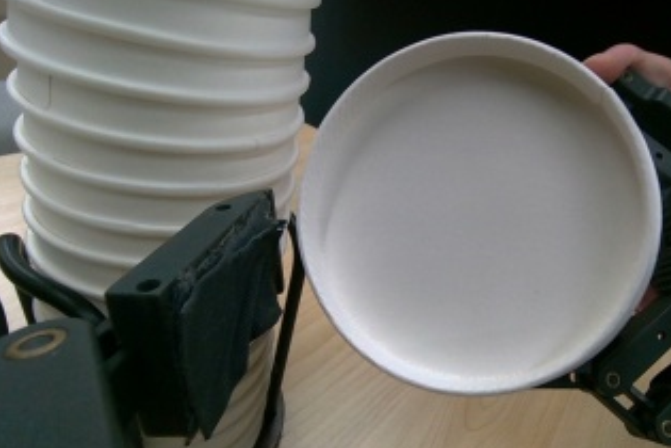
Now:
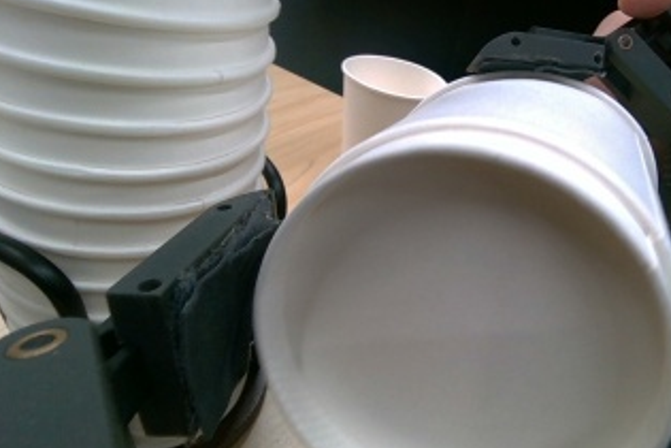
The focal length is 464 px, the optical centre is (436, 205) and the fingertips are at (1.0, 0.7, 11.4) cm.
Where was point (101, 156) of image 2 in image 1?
[149, 214]
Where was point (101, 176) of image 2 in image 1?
[147, 230]
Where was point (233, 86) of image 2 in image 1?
[266, 151]
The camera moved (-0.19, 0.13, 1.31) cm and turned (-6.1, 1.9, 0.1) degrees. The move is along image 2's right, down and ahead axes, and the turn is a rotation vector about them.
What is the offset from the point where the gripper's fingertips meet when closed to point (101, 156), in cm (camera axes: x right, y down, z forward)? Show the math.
In image 1: (149, 214)
Lens distortion: small
With the camera's turn undone = (149, 214) rotated by (6.1, -1.9, -0.1) degrees = (126, 165)
Parallax in x = 126 − 101 = 25 px
Pixels from centre = 126 − 436 = -310 px
Depth = (focal length × move right − pixels from centre × move ahead) ÷ parallax = (464 × (-0.19) − (-310) × 1.31) ÷ 25 = (-88.16 − (-406.1)) ÷ 25 = 317.94 ÷ 25 = 12.7 cm
Right of the camera = (x − centre x) × depth ÷ focal length = (101 − 436) × 12.7 ÷ 464 = -9.2 cm
Down from the camera = (y − centre y) × depth ÷ focal length = (156 − 205) × 12.7 ÷ 464 = -1.3 cm
From the fingertips = (right, down, depth) − fingertips = (-9.2, -1.3, 12.7) − (1.0, 0.7, 11.4) = (-10.2, -2.0, 1.3) cm
If I closed now, would that point be between the fingertips? no
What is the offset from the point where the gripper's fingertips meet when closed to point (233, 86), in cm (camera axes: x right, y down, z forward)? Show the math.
In image 1: (266, 151)
Lens distortion: small, but the point shifts too little to triangulate reliably
Depth ≈ 13.5 cm
Right of the camera = (x − centre x) × depth ÷ focal length = (233 − 436) × 13.5 ÷ 464 = -5.9 cm
Down from the camera = (y − centre y) × depth ÷ focal length = (86 − 205) × 13.5 ÷ 464 = -3.5 cm
From the fingertips = (right, down, depth) − fingertips = (-5.9, -3.5, 13.5) − (1.0, 0.7, 11.4) = (-6.9, -4.2, 2.1) cm
If I closed now, would that point be between the fingertips? no
